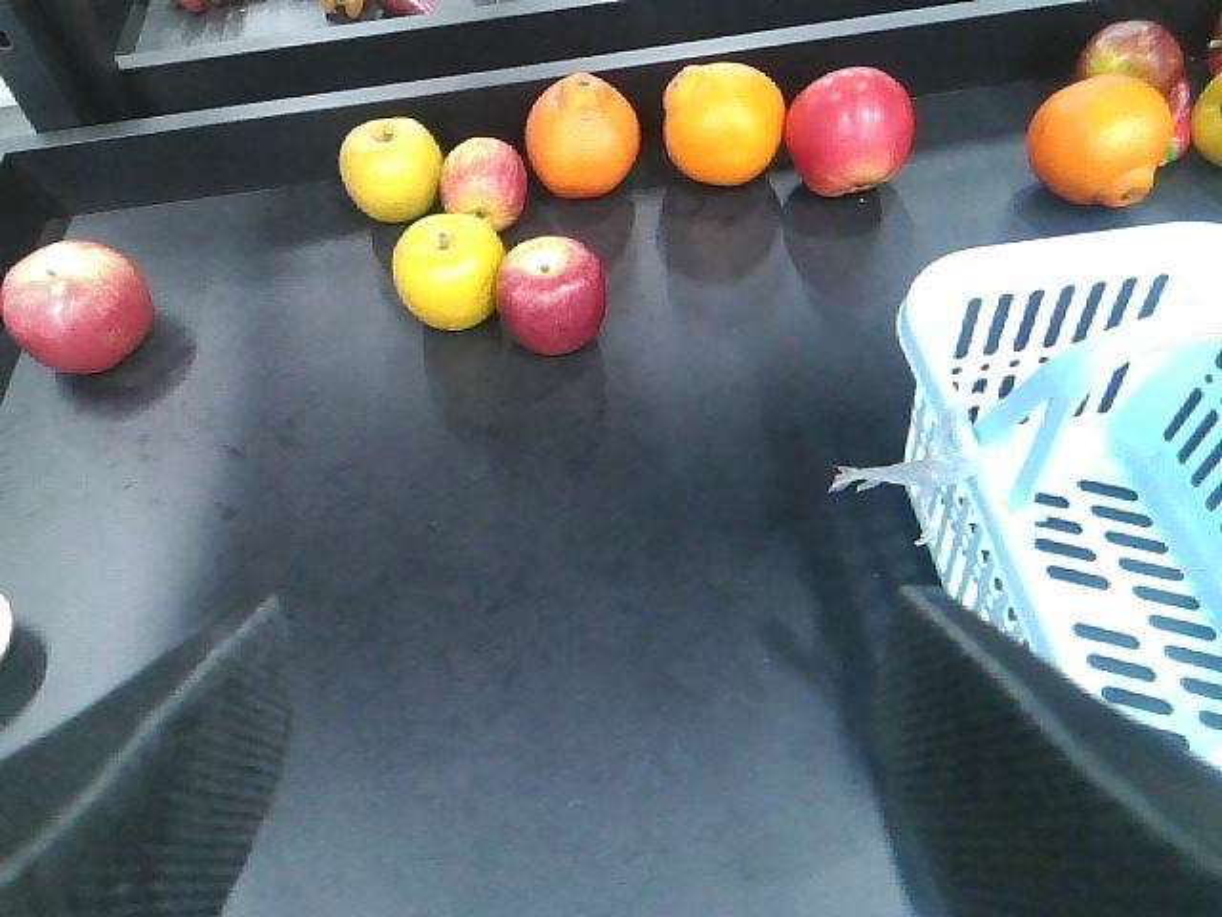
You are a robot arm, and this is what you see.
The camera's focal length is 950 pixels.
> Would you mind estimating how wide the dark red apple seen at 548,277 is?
7.1 cm
